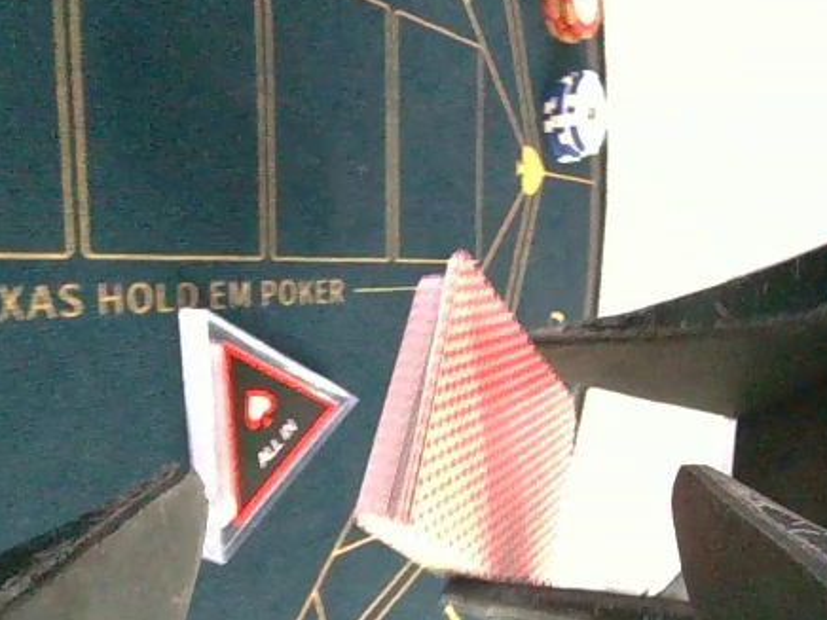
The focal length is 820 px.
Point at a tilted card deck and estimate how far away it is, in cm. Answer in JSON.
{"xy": [478, 427], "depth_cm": 18.5}
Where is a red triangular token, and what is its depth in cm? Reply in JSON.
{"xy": [262, 421], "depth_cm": 23.9}
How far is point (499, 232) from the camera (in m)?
0.365
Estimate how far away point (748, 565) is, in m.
0.112
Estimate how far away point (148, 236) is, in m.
0.212
